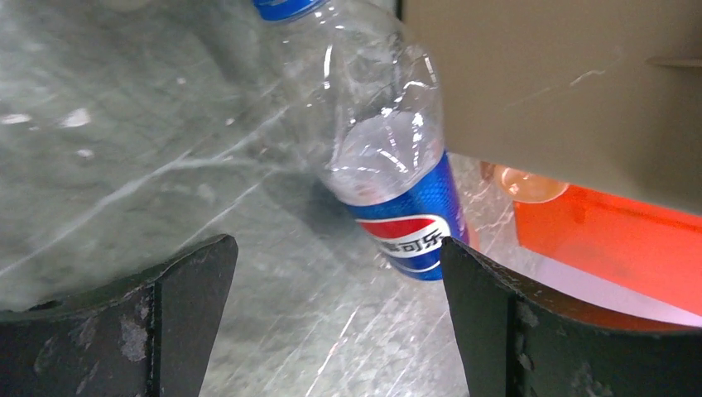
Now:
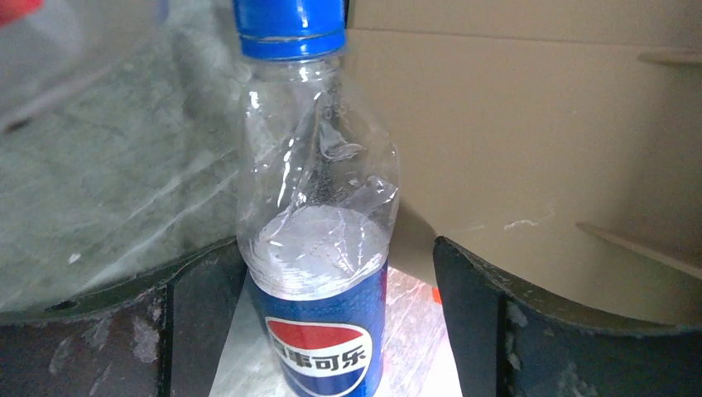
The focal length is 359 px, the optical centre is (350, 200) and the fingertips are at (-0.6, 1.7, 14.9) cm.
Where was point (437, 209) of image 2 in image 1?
[497, 85]
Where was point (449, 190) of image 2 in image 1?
[509, 64]
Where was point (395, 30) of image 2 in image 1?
out of view
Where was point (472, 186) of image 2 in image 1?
[532, 54]
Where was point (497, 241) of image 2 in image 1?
[564, 98]
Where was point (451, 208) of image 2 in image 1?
[512, 80]
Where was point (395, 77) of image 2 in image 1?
out of view
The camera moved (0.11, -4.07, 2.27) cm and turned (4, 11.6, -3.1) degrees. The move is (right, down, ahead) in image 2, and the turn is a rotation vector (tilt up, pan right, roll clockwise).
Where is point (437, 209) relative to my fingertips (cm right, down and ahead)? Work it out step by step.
Match in image 1: (497, 85)
Lens distortion: small
Corrected for the turn = (497, 85) rotated by (-4, -11.6, 3.1) degrees = (421, 124)
Shift in y = 124 - 209 = -85 px
Pixels from centre = 124 - 200 = -76 px
Depth = (focal length * move down - pixels from centre * move ahead) / shift = (359 * (-4.07) - (-76) * 2.27) / (-85) = (-1461.13 - (-172.52)) / (-85) = -1288.61 / (-85) = 15.2 cm
Right of the camera = (x - centre x) * depth / focal length = (437 - 350) * 15.2 / 359 = 3.7 cm
Down from the camera = (y - centre y) * depth / focal length = (209 - 200) * 15.2 / 359 = 0.4 cm
From the fingertips = (right, down, depth) - fingertips = (3.7, 0.4, 15.2) - (-0.6, 1.7, 14.9) = (4.3, -1.3, 0.3) cm
Between the fingers? maybe
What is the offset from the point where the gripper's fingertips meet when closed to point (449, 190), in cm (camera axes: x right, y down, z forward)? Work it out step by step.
Match in image 1: (509, 64)
Lens distortion: small
Corrected for the turn = (509, 64) rotated by (-4, -11.6, 3.1) degrees = (431, 106)
Shift in y = 106 - 190 = -84 px
Pixels from centre = 106 - 200 = -94 px
Depth = (focal length * move down - pixels from centre * move ahead) / shift = (359 * (-4.07) - (-94) * 2.27) / (-84) = (-1461.13 - (-213.38)) / (-84) = -1247.75 / (-84) = 14.9 cm
Right of the camera = (x - centre x) * depth / focal length = (449 - 350) * 14.9 / 359 = 4.1 cm
Down from the camera = (y - centre y) * depth / focal length = (190 - 200) * 14.9 / 359 = -0.4 cm
From the fingertips = (right, down, depth) - fingertips = (4.1, -0.4, 14.9) - (-0.6, 1.7, 14.9) = (4.7, -2.1, 0.0) cm
Between the fingers? no
